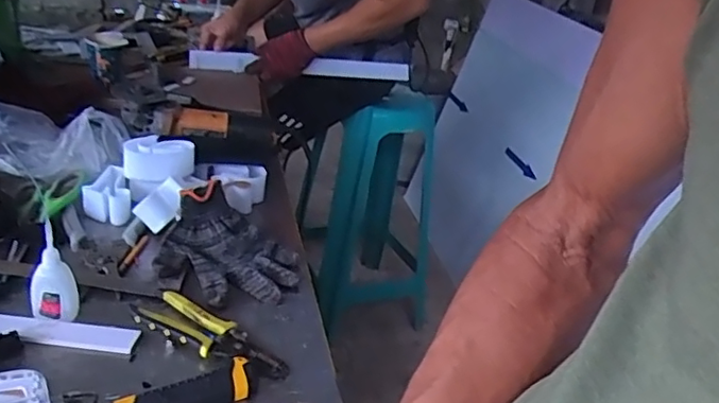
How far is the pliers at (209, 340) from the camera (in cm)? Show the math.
Edges: (139, 303), (283, 378)
Real size across the line of sight ~ 16.7 cm
Size in pixels = sqrt((283 - 139)**2 + (378 - 303)**2) = 162 px
Focal length ~ 620 px
Distance from the camera = focal length * real size / size in pixels = 620 * 16.7 / 162 = 63.9 cm
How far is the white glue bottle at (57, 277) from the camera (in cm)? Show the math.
Edges: (49, 220), (49, 319)
Real size across the line of sight ~ 9.9 cm
Size in pixels = 319 - 220 = 99 px
Distance from the camera = focal length * real size / size in pixels = 620 * 9.9 / 99 = 62.0 cm
